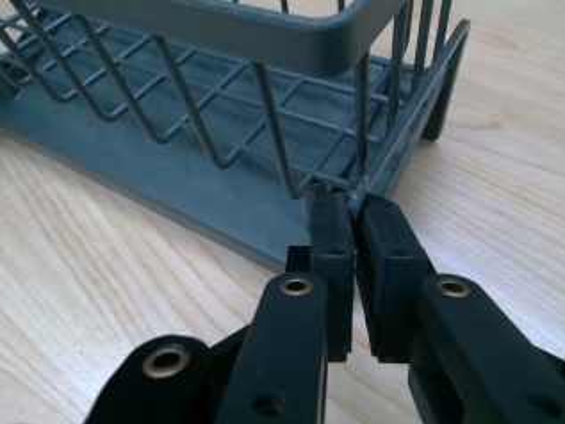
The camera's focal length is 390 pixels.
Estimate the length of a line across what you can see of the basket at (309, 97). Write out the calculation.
True span ≈ 20.8 cm
Edge pixels: (9, 134), (437, 134)
Span in the image = 437 − 9 = 428 px
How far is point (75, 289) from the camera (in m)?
0.16
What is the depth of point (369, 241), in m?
0.09
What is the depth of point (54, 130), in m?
0.18
